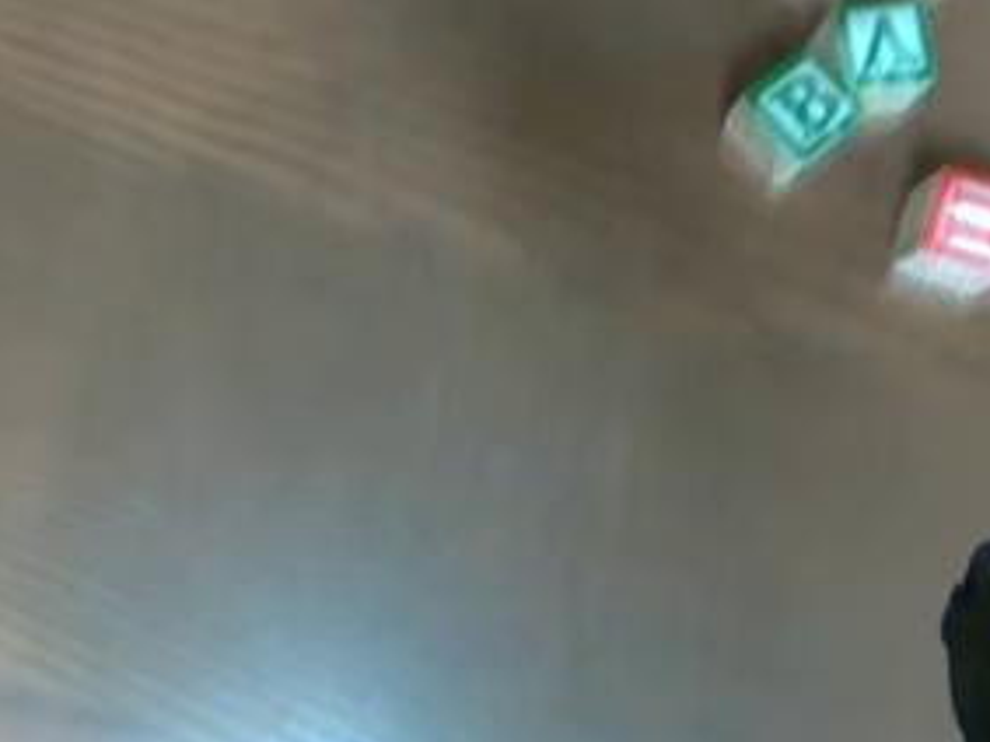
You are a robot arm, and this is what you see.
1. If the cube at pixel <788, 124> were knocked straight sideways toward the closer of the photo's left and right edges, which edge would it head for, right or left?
right
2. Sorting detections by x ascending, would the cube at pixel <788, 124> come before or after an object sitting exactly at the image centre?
after
